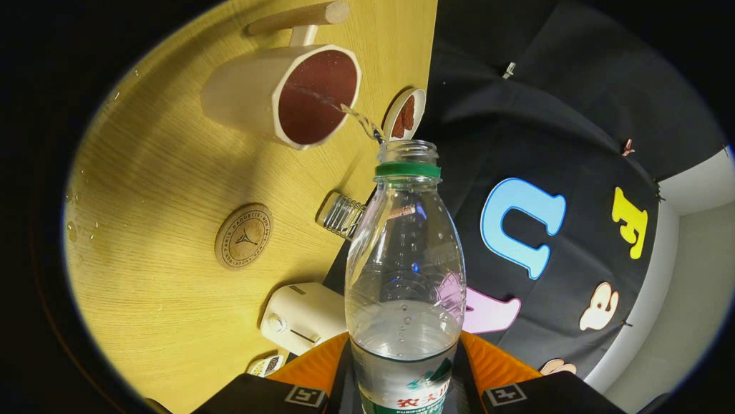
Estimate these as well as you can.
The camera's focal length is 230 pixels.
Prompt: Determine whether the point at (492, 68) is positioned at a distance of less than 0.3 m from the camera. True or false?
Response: False.

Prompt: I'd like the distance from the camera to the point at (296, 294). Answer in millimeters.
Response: Around 345 mm.

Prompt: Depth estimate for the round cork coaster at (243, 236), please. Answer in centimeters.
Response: Around 24.0 cm.

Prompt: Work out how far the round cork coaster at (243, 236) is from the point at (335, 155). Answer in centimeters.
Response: Around 22.7 cm.

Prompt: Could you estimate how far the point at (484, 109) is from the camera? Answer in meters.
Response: Around 0.753 m.

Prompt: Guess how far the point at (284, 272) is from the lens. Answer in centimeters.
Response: Around 36.3 cm.

